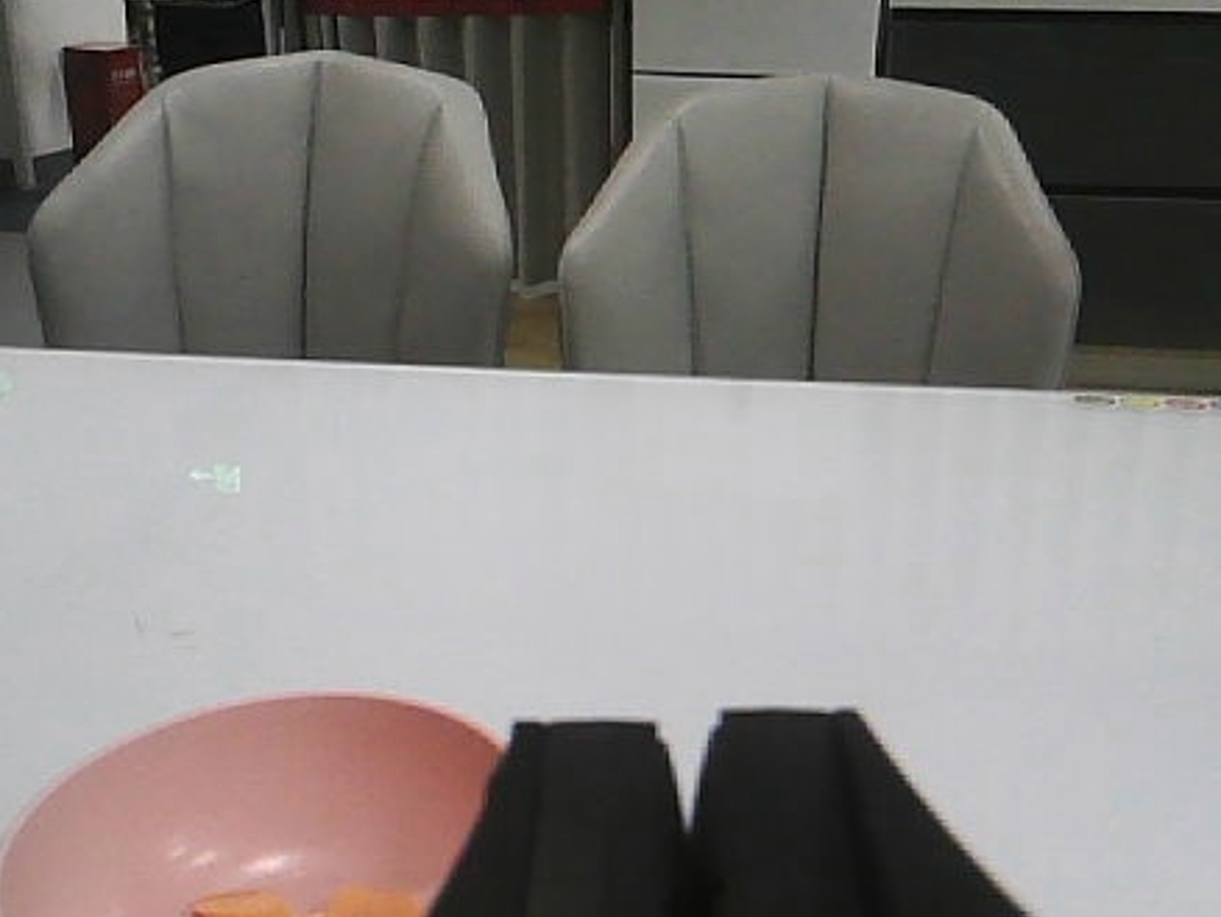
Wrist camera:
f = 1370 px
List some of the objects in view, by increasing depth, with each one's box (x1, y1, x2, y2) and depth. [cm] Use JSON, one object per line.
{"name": "gray upholstered chair", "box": [560, 75, 1079, 387], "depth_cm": 134.4}
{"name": "gray upholstered chair", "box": [28, 50, 513, 365], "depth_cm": 142.8}

